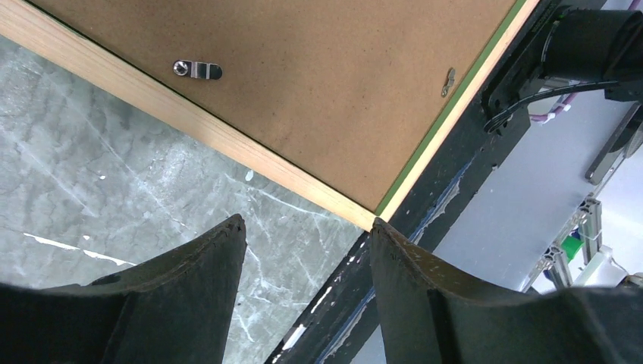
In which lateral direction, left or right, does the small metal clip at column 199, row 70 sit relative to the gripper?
Left

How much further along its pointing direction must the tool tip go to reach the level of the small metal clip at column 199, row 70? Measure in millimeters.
63 mm

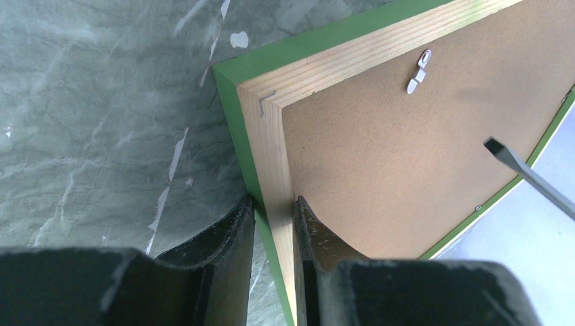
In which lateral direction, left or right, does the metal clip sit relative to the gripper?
Right

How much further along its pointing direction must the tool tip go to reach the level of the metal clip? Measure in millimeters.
50 mm

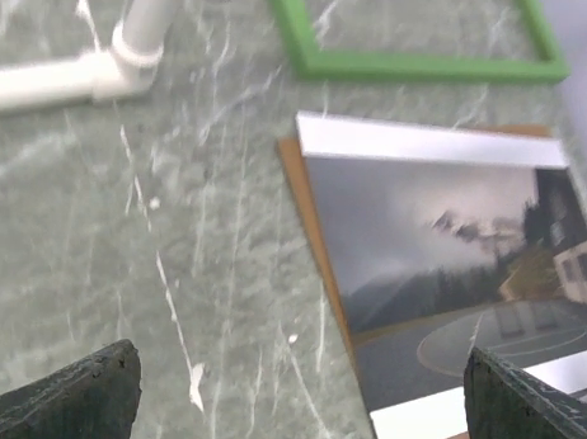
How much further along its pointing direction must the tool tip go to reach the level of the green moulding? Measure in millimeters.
391 mm

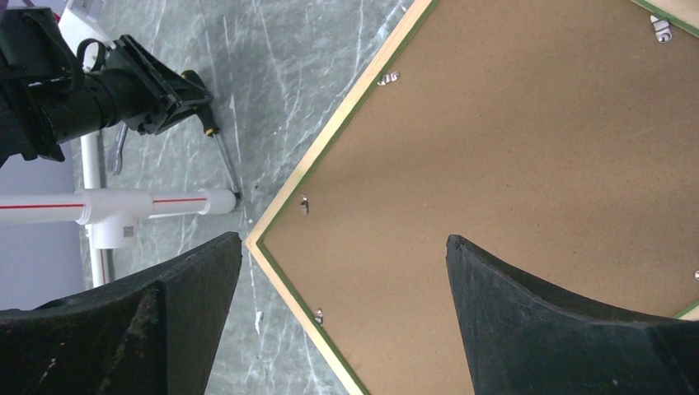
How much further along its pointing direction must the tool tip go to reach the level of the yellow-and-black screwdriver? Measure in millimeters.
323 mm

